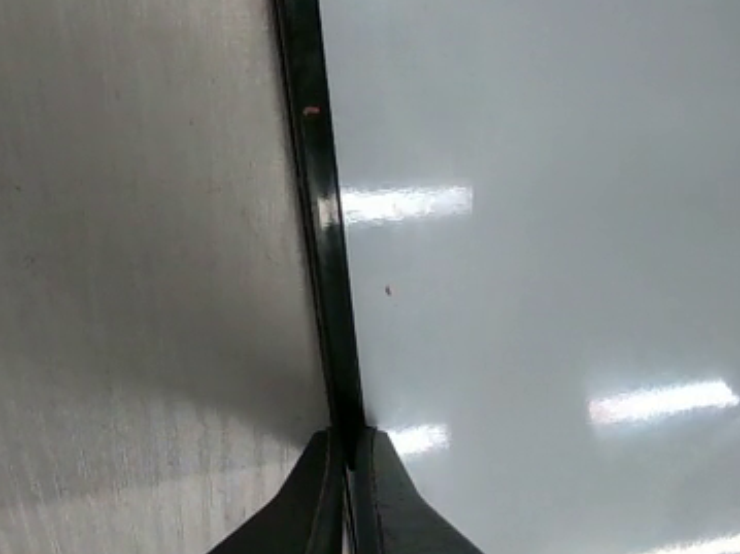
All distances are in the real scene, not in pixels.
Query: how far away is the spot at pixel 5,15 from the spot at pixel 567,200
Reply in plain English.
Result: Looks like 8.9cm.
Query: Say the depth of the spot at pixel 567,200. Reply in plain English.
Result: It's 13.9cm away.
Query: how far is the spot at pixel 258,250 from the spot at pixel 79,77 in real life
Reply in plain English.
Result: I get 3.6cm.
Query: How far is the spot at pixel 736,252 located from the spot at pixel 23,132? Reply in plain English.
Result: The distance is about 12.5cm.
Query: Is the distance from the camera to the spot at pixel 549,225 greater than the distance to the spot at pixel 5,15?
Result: yes
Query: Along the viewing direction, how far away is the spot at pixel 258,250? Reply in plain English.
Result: Around 12.8cm.
